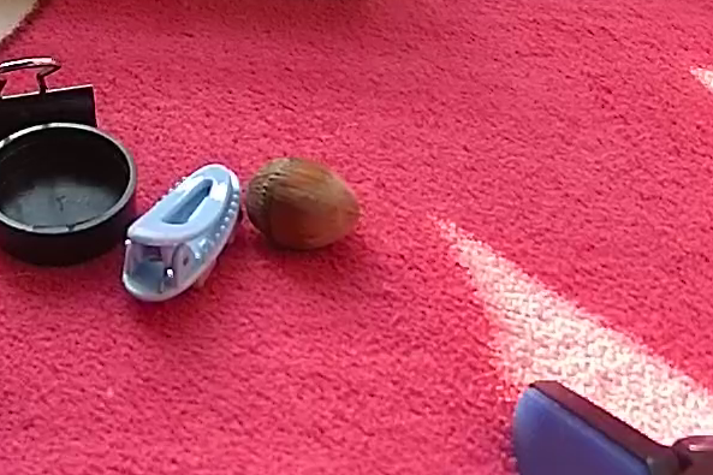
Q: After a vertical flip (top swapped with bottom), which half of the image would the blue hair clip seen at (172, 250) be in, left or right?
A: left
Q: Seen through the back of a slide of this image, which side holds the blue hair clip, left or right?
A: right
